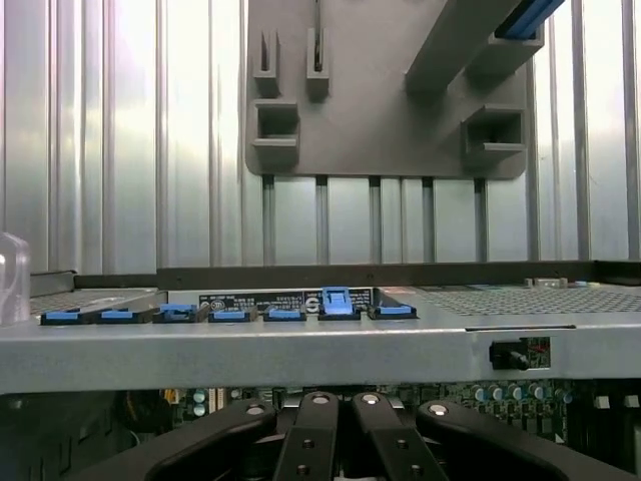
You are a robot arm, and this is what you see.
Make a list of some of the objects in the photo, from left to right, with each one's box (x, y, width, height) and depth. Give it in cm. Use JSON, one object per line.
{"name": "black blue drive latch", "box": [95, 309, 61, 16], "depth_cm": 14.3}
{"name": "black blue drive latch", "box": [153, 304, 57, 20], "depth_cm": 14.8}
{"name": "green circuit board", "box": [172, 380, 401, 63], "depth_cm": 27.1}
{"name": "black blue drive latch", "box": [208, 308, 49, 15], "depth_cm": 14.4}
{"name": "gray plastic tool holder", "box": [245, 0, 299, 179], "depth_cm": 29.2}
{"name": "black blue drive latch", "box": [263, 309, 43, 13], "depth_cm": 14.5}
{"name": "black blue drive latch", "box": [318, 287, 43, 34], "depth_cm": 15.5}
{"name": "black blue drive latch", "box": [368, 305, 50, 15], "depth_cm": 14.5}
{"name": "black plastic connector", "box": [490, 341, 40, 30], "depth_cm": 12.0}
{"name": "blue tool", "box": [497, 0, 68, 40], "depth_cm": 24.1}

